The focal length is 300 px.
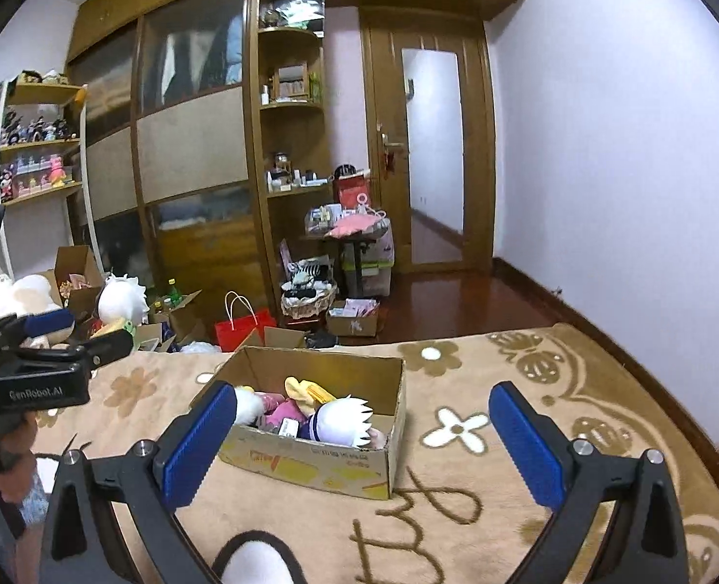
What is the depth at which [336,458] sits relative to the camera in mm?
260

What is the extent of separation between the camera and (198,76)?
106.1 cm

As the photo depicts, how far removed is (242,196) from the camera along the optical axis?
4.581 feet

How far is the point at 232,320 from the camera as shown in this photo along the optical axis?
1042mm

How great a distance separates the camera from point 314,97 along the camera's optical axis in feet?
4.34

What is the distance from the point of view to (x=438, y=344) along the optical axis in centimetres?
55.9

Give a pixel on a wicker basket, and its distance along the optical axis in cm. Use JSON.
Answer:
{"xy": [307, 302], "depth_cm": 137.8}

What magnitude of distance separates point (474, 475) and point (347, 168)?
1748 mm

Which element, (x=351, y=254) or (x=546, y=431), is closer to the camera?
(x=546, y=431)

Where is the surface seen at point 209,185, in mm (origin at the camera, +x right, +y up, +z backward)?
(-728, 520, -1270)

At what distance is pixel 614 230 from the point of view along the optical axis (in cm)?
96.0

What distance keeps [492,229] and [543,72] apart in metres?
1.23

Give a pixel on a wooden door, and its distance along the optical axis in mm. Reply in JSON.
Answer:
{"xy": [428, 144], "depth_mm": 1855}

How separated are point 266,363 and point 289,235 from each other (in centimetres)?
129.2

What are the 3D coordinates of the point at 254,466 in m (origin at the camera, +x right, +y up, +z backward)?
(-0.134, -0.221, -0.319)

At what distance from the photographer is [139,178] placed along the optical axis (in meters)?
1.20

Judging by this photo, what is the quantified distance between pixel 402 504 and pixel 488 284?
75.51 inches

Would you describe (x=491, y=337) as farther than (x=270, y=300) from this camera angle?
No

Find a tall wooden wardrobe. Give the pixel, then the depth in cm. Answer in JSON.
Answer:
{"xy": [189, 134], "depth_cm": 115.4}

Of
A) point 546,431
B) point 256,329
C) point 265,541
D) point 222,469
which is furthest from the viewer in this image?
point 256,329
